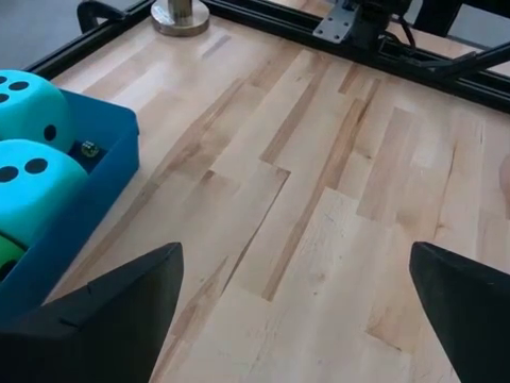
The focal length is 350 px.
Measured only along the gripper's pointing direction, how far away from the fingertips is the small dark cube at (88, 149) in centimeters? 28.5 cm
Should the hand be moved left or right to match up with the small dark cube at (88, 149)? left
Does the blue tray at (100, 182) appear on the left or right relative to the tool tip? left
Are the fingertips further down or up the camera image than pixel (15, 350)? up
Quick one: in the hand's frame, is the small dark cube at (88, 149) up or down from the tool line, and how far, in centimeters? down: 2.9 cm
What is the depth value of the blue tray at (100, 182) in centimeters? 32.2 cm
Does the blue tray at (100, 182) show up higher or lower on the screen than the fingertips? higher
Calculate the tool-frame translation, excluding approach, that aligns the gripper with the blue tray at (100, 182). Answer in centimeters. left: 16.9 cm; down: 4.4 cm
